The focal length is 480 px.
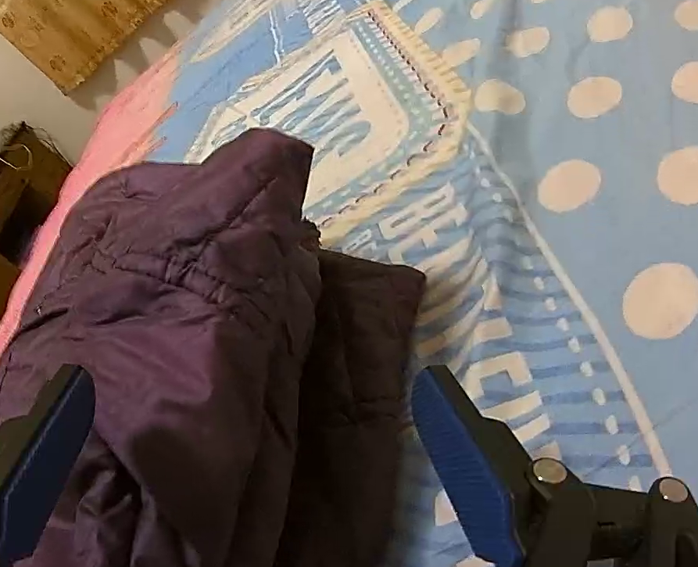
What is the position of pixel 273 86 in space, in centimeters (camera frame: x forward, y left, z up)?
(46.0, 7.3, 20.3)

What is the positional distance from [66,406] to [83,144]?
2.36 metres

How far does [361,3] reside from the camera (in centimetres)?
44.8

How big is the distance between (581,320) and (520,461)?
94 millimetres

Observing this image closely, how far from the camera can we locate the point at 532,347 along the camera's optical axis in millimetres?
165

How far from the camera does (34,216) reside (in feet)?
5.86

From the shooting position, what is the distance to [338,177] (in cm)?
30.1

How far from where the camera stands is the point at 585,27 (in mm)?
228

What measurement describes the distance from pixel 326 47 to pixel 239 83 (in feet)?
0.48

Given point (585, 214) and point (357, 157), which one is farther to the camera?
point (357, 157)

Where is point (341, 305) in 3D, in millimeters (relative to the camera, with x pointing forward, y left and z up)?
(196, 3, -9)

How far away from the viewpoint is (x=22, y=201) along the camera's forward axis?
1.71m

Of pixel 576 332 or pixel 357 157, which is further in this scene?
pixel 357 157

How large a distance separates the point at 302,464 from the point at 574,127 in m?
0.19

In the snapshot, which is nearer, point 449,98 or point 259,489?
point 259,489

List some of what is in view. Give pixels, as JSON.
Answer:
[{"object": "jacket", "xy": [184, 367]}]

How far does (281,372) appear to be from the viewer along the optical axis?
0.15 metres

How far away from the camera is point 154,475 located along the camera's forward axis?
0.11 m
